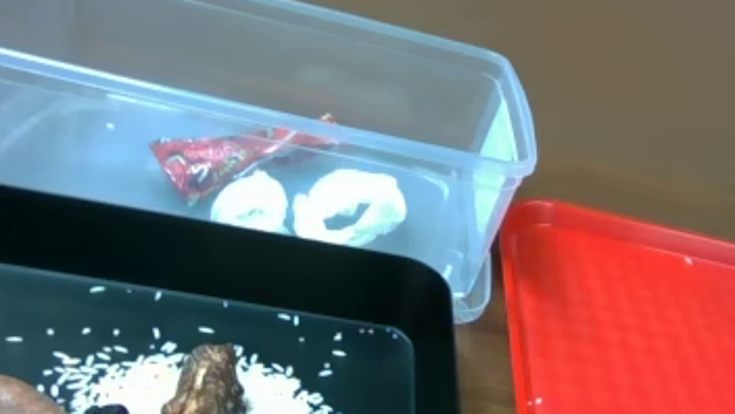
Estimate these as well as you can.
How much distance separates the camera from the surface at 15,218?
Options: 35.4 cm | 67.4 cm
35.4 cm
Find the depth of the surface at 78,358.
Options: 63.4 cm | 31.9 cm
31.9 cm
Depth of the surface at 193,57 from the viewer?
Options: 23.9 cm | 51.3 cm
51.3 cm
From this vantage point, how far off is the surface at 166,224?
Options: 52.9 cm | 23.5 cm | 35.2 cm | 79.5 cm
35.2 cm
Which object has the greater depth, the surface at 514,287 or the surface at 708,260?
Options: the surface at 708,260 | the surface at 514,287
the surface at 708,260
